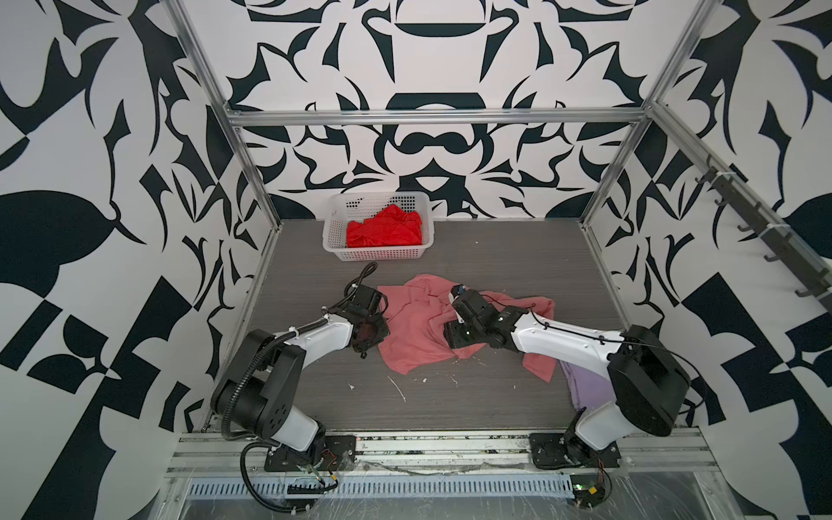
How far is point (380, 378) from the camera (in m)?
0.871
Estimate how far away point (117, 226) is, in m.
0.617
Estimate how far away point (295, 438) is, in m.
0.597
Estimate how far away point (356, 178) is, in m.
1.140
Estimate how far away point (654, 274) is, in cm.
93.3
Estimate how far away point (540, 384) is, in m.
0.857
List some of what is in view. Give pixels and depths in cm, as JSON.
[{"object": "red t shirt", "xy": [393, 226], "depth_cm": 113.9}, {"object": "small green circuit board", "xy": [586, 488], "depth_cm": 71.9}, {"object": "white slotted cable duct", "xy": [463, 485], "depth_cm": 71.5}, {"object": "white plastic basket", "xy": [358, 225], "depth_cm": 118.8}]
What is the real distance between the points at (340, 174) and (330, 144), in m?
0.112
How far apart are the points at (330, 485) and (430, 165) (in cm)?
92.5
